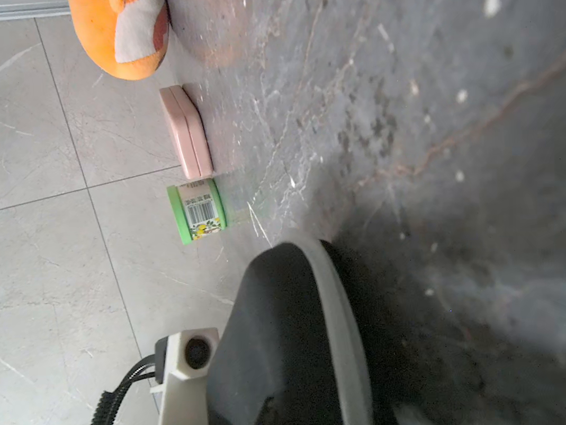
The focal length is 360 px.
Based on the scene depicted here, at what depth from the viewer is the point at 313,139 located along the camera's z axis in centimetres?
11.3

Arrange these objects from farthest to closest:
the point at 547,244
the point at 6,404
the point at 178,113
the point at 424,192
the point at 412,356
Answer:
the point at 6,404 → the point at 178,113 → the point at 412,356 → the point at 424,192 → the point at 547,244

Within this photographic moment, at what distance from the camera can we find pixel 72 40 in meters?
0.63

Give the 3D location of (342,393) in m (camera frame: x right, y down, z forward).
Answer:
(0.013, 0.037, 0.077)

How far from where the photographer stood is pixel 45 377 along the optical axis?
615 mm

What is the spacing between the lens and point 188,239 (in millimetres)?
427

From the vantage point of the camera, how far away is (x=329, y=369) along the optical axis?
8.2 cm

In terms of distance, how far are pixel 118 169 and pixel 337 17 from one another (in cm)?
63.1

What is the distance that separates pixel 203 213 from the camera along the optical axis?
16.53 inches

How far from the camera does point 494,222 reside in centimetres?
5.2

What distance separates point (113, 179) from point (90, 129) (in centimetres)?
8.2

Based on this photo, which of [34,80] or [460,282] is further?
[34,80]

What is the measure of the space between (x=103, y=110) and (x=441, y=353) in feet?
2.23

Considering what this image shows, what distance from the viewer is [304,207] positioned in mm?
141

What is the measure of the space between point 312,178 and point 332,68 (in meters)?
0.04

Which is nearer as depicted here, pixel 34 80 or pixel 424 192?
pixel 424 192

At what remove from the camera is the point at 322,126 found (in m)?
0.10

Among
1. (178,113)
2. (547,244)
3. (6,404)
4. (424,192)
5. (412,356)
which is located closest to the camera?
(547,244)

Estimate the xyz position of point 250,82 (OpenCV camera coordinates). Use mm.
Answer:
(-13, -54, 163)

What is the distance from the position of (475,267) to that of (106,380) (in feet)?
2.30

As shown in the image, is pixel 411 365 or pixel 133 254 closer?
pixel 411 365

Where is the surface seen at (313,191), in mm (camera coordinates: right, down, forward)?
(12, -7, 126)

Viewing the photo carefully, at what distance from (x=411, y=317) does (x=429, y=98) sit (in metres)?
0.05
